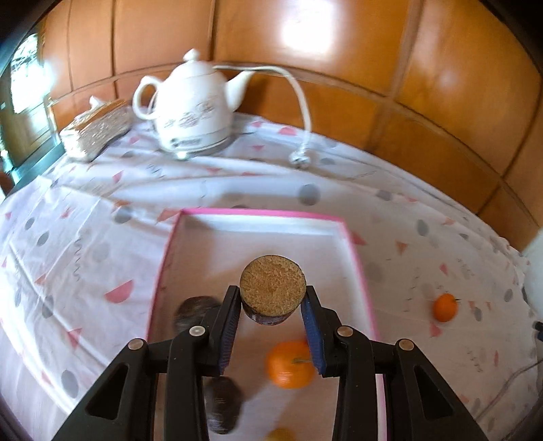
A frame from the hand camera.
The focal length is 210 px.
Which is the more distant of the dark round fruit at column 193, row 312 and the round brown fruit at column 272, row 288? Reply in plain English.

Between the dark round fruit at column 193, row 312 and the round brown fruit at column 272, row 288, the greater distance from the camera belongs to the dark round fruit.

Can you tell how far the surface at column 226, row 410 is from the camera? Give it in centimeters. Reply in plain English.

The estimated depth of the surface at column 226, row 410 from the camera is 9.6 cm.

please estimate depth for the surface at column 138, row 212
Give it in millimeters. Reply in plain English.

Relative to the camera, the surface at column 138, row 212 sits at a depth of 242 mm.

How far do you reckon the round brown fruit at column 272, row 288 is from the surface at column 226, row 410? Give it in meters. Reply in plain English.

The 3D distance between the round brown fruit at column 272, row 288 and the surface at column 226, row 410 comes to 0.088 m.

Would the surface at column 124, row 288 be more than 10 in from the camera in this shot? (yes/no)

no

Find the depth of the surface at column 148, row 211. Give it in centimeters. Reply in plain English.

The surface at column 148, row 211 sits 24.6 cm from the camera.

